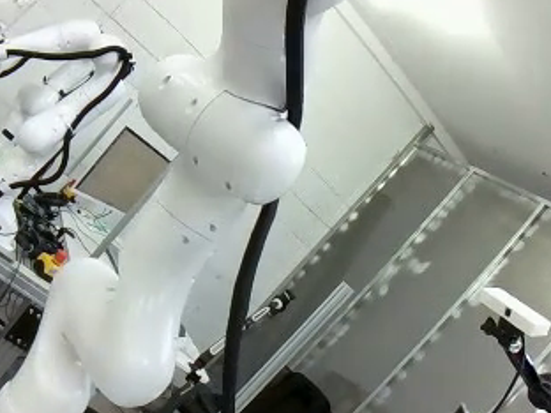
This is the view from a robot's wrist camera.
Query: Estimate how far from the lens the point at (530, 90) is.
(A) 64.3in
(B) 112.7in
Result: B
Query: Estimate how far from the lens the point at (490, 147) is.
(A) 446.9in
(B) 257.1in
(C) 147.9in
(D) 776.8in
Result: C
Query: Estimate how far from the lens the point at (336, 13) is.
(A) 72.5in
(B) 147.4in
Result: B
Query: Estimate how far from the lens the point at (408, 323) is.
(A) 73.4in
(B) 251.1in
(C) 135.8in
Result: C
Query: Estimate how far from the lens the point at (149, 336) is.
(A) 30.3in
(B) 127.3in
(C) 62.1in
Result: A
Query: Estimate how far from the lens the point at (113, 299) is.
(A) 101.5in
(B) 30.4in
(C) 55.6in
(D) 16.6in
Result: B
